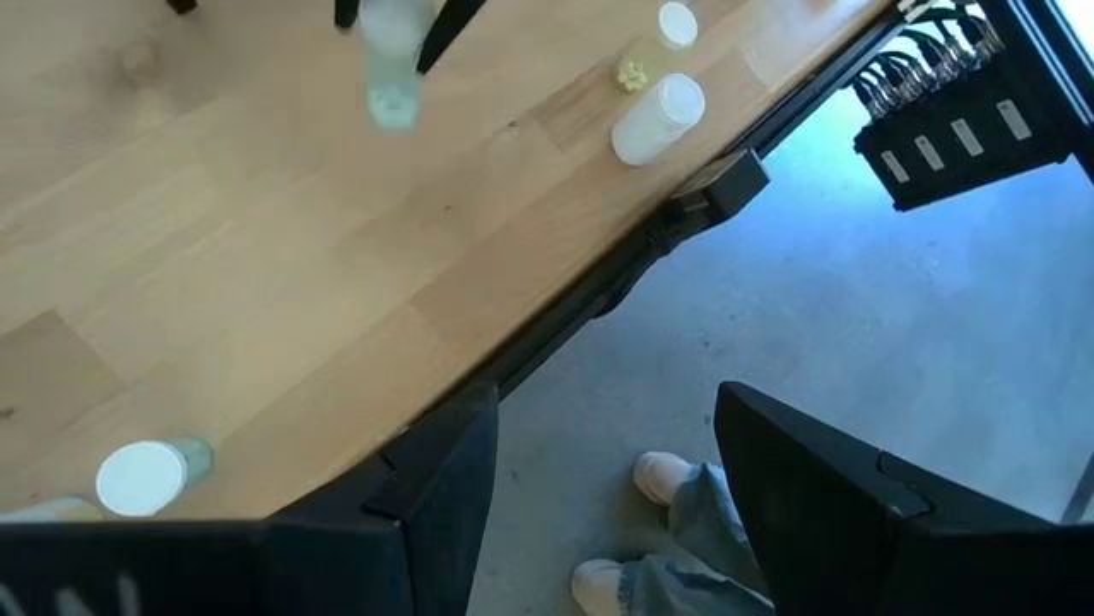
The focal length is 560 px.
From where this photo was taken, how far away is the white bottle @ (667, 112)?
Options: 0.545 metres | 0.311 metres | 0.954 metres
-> 0.311 metres
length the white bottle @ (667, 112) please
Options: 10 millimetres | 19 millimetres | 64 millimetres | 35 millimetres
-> 64 millimetres
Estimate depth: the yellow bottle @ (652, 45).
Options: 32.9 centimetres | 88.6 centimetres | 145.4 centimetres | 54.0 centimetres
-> 32.9 centimetres
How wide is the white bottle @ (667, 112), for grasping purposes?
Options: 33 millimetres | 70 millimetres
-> 33 millimetres
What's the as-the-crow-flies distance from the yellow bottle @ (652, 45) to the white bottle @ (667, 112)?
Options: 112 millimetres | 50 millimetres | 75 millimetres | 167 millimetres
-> 50 millimetres
